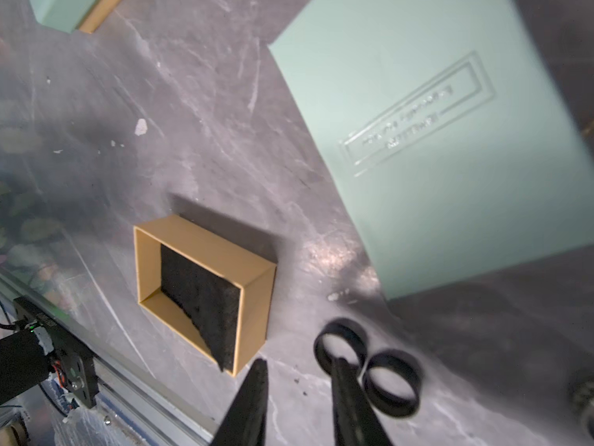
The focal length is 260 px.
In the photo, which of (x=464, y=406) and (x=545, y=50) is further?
(x=464, y=406)

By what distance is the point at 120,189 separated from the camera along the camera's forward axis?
0.613ft

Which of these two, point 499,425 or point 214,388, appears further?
point 214,388

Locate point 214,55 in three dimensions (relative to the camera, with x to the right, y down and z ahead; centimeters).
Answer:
(-3.8, -7.2, 12.2)

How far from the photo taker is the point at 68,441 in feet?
1.275

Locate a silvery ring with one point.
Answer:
[593, 394]

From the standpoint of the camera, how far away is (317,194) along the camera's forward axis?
0.112 meters

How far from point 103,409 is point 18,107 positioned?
0.302 m

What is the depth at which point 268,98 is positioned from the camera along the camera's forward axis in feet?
0.371

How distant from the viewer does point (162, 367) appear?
8.44 inches

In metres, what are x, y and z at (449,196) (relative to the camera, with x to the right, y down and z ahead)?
(0.036, -0.006, 0.064)

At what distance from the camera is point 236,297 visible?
11.6cm

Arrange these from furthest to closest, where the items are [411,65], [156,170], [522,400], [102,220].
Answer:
[102,220] > [156,170] > [522,400] > [411,65]

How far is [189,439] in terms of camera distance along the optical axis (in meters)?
0.214

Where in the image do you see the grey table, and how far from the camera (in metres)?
[189, 114], 0.138 metres

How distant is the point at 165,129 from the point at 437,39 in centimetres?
14.0

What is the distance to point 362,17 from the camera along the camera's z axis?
0.064m

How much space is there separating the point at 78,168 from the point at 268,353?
0.677 ft

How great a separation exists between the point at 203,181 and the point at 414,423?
5.73 inches
